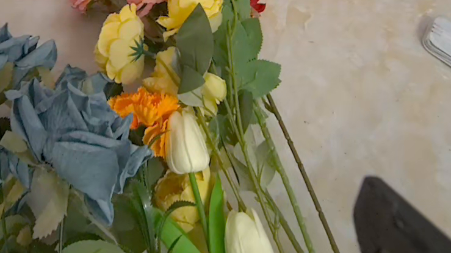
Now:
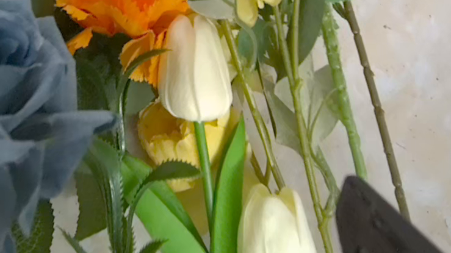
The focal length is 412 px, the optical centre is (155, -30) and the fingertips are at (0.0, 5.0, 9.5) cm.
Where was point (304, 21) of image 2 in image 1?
[243, 108]
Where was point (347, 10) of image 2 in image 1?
[272, 105]
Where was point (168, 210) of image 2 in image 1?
[180, 232]
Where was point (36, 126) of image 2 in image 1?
[123, 137]
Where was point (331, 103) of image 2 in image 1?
[269, 160]
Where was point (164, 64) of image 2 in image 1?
[168, 139]
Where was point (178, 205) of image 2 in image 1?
[186, 231]
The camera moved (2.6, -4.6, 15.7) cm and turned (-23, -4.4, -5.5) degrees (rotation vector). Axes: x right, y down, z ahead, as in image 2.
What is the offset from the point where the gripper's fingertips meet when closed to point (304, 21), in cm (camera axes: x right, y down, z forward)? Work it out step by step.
In image 1: (243, 108)
Lens distortion: small, but non-square pixels can throw off triangulation
Depth: about 18.7 cm
Right of the camera = (x - centre x) * depth / focal length = (304 - 155) * 18.7 / 412 = 6.8 cm
Down from the camera = (y - centre y) * depth / focal length = (21 - (-30)) * 18.7 / 412 = 2.3 cm
From the fingertips = (right, down, depth) - fingertips = (6.8, 2.3, 18.7) - (0.0, 5.0, 9.5) = (6.8, -2.7, 9.2) cm
Between the fingers? no
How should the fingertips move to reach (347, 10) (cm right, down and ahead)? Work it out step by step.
In image 1: (272, 105)
Lens distortion: small, but non-square pixels can throw off triangulation
Depth: about 21.8 cm
Right of the camera = (x - centre x) * depth / focal length = (347 - 155) * 21.8 / 412 = 10.2 cm
Down from the camera = (y - centre y) * depth / focal length = (10 - (-30)) * 21.8 / 412 = 2.1 cm
From the fingertips = (right, down, depth) - fingertips = (10.2, 2.1, 21.8) - (0.0, 5.0, 9.5) = (10.2, -2.9, 12.3) cm
Between the fingers? no
